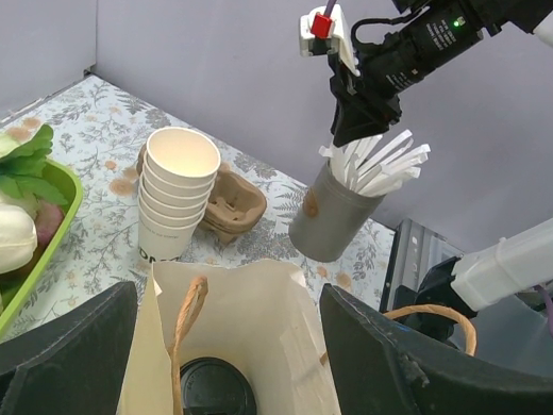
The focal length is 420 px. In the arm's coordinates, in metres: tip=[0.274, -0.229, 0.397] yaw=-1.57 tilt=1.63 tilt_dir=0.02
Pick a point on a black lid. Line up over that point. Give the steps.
Black lid: at (217, 398)
Where the gripper would land: below the picture
Offset right in the picture ≈ 0.053 m
Offset up in the picture ≈ 0.063 m
Picture right, in the arm's axes = (cos(yaw), sin(yaw)) = (cos(-1.57), sin(-1.57)) = (0.001, -1.000)
Picture up, in the arm's axes = (-sin(yaw), cos(yaw)) = (1.000, 0.001)
Move = offset right · picture right + offset up · picture up = 0.053 · (0.001, -1.000) + 0.063 · (1.000, 0.001) = (0.063, -0.053) m
Target = tip + move = (0.274, -0.229) + (0.063, -0.053) = (0.337, -0.282) m
Distance to move = √(0.063² + (-0.053)²) = 0.082 m
Already lined up (within 0.02 m)? 0.082 ≥ 0.02, so no
